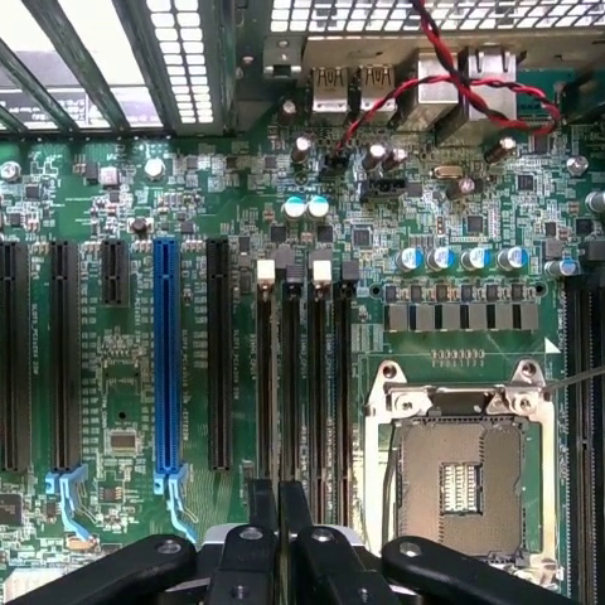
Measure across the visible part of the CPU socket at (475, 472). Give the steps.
True span ≈ 7.8 cm
Opposite edges: (363, 472), (555, 472)
Span in pixels = 555 - 363 = 192 px
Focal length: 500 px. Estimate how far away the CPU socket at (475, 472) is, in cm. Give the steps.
Depth = focal length * true span / span in pixels = 500 * 7.8 / 192 = 20.3 cm
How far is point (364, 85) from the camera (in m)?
0.185
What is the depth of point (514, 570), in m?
0.196
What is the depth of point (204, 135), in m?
0.201
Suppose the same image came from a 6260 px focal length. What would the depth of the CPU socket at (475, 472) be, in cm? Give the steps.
Depth = focal length * true span / span in pixels = 6260 * 7.8 / 192 = 254.3 cm
